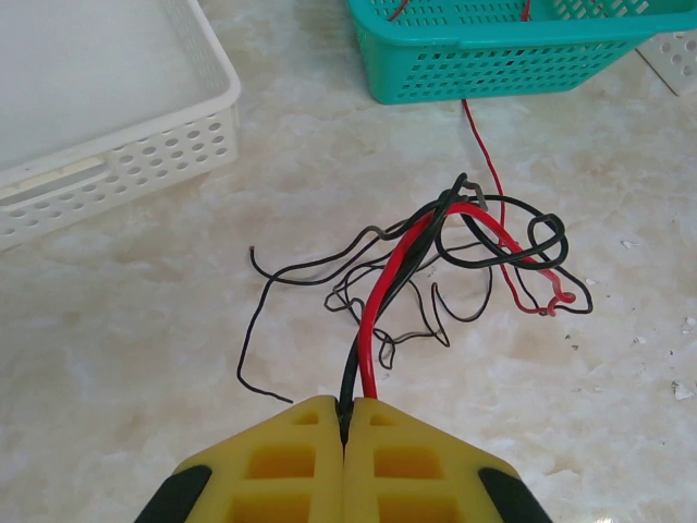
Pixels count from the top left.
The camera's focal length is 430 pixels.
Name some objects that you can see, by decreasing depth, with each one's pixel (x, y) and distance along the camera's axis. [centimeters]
1. white plastic basket: [106, 105], 33.7 cm
2. teal plastic basket: [435, 49], 28.5 cm

